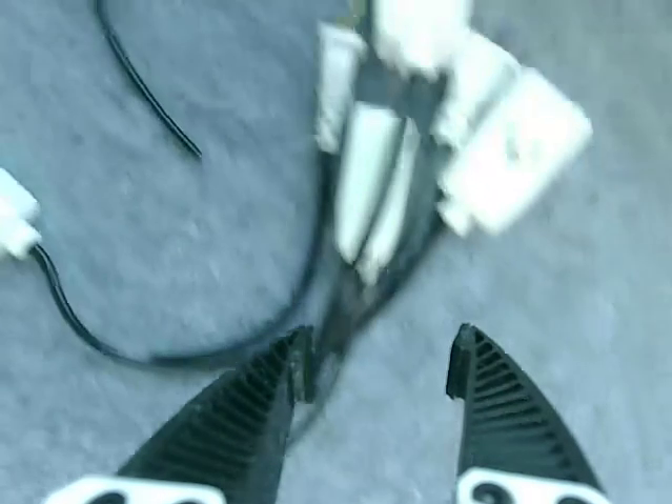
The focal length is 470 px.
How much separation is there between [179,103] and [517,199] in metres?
0.130

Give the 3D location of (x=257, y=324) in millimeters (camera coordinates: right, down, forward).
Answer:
(-32, 30, 194)

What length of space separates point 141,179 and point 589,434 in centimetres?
21.2

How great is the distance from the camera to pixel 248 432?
9.0 centimetres

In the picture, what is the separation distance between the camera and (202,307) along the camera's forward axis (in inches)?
7.58

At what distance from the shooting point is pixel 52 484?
202mm

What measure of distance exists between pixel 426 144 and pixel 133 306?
0.133 meters

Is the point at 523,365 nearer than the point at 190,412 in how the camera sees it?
No

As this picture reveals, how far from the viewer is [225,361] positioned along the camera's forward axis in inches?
7.72

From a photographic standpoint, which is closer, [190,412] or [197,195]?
[190,412]

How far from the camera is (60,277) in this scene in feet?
0.627

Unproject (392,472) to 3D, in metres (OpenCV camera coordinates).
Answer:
(0.024, 0.095, 0.204)

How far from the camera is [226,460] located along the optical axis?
83 millimetres

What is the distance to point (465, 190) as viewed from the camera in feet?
0.545

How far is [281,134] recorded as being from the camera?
184mm

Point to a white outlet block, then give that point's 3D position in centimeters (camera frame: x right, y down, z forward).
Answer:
(516,141), at (6.2, -3.8, 16.1)

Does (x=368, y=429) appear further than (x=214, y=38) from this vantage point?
Yes

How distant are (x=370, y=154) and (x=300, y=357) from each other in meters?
0.097
